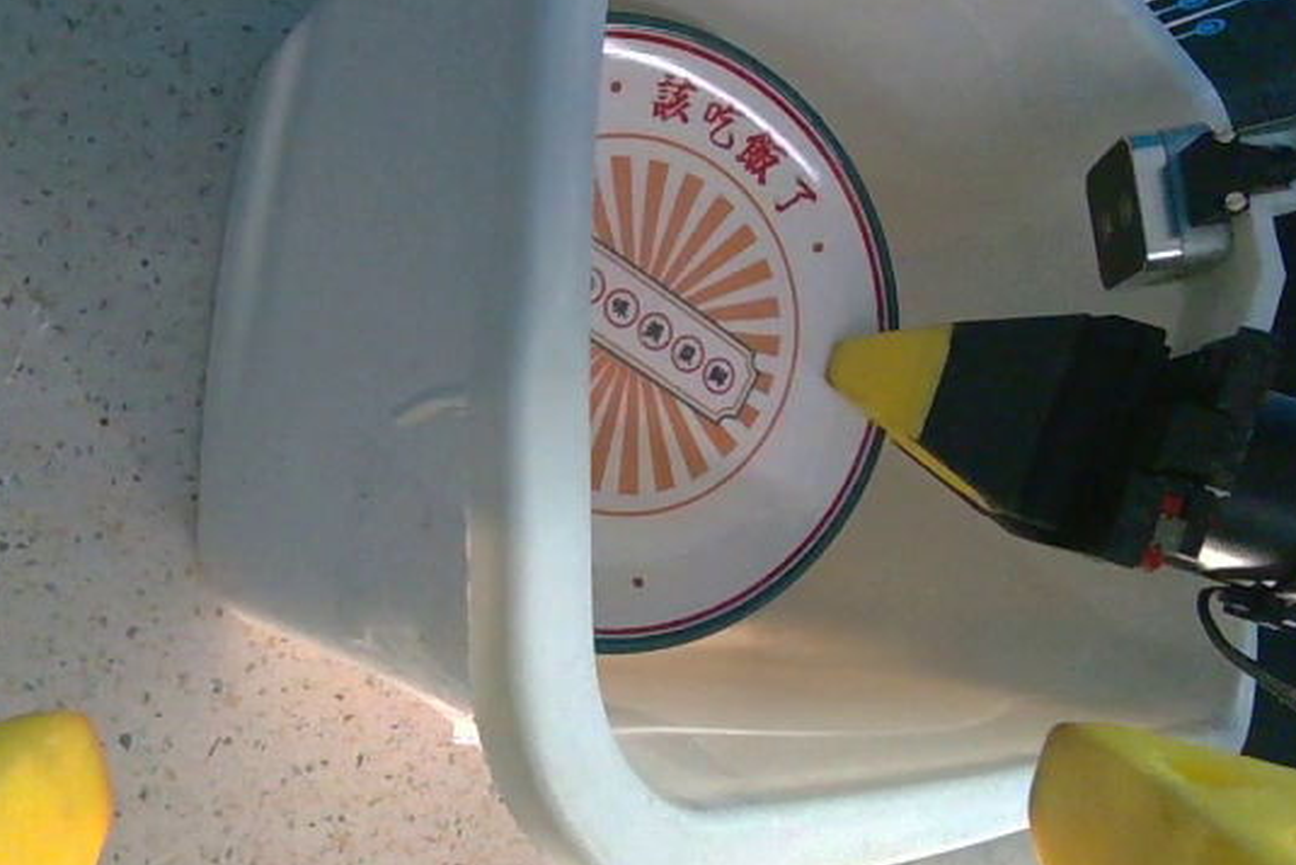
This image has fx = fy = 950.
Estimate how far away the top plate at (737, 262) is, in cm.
28.7
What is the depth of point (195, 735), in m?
0.26
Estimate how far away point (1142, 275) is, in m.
0.28
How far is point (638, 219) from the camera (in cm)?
27.9
